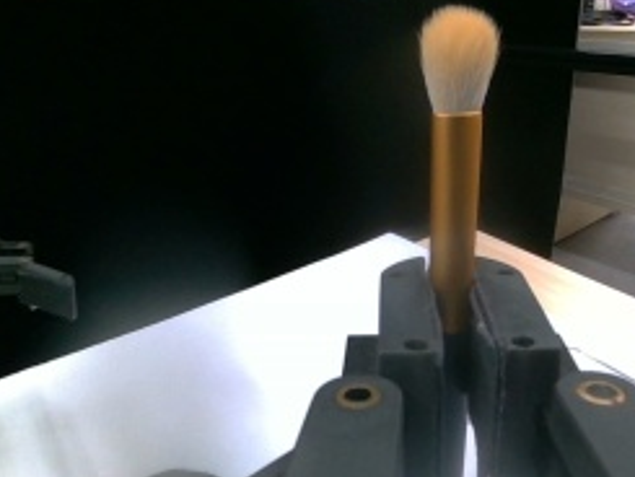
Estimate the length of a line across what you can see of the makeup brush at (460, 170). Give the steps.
Real size: about 5.1 cm
Edges: (460, 6), (460, 335)
Size in pixels = 335 - 6 = 329 px
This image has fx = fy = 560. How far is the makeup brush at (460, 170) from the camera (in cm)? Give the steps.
Distance from the camera = focal length * real size / size in pixels = 560 * 5.1 / 329 = 8.7 cm
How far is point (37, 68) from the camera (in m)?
0.96
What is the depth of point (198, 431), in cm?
37.6
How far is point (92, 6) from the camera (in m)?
1.00
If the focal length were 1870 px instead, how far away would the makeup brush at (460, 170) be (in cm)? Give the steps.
Distance from the camera = focal length * real size / size in pixels = 1870 * 5.1 / 329 = 29.0 cm
